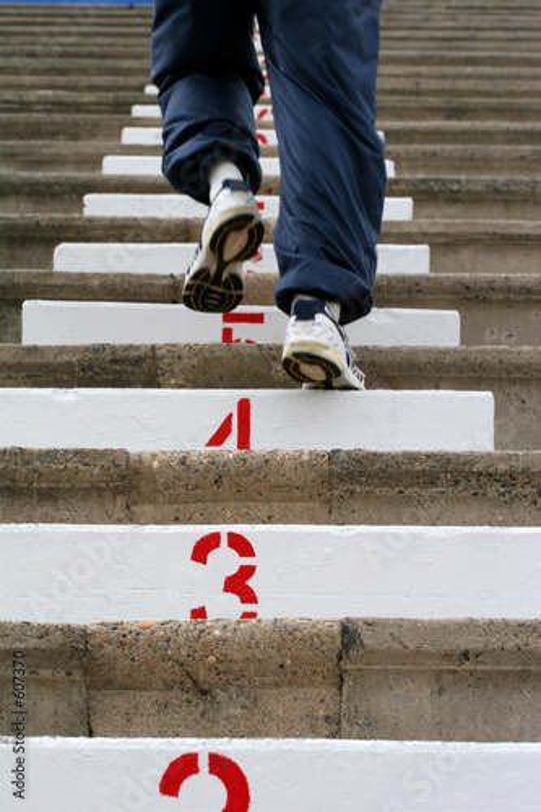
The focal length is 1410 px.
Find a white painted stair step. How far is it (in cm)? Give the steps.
Location: (215, 327)
Edge pixels: (23, 323), (458, 327)
Apparent size = √((458 − 23)² + (327 − 323)²) = 435 px
Real size ≈ 91.4 cm
Distance from the camera = focal length × real size / apparent size = 1410 × 91.4 / 435 = 296.3 cm
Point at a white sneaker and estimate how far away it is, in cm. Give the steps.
Location: (223, 250)
Edge pixels: (205, 310), (244, 184)
Apparent size = √((244 − 205)² + (310 − 184)²) = 132 px
Real size ≈ 23.8 cm
Distance from the camera = focal length × real size / apparent size = 1410 × 23.8 / 132 = 254.2 cm
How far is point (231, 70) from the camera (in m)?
2.705
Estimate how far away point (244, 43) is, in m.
2.683
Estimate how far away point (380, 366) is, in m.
2.773
